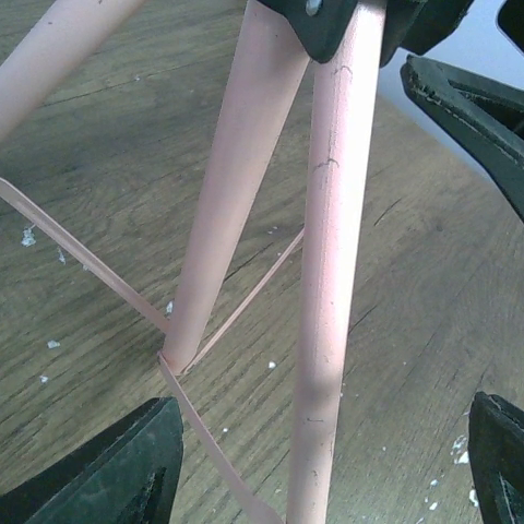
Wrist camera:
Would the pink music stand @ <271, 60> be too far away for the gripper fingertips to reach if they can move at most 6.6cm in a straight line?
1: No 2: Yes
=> 2: Yes
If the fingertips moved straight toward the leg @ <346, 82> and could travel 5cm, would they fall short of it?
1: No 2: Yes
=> 2: Yes
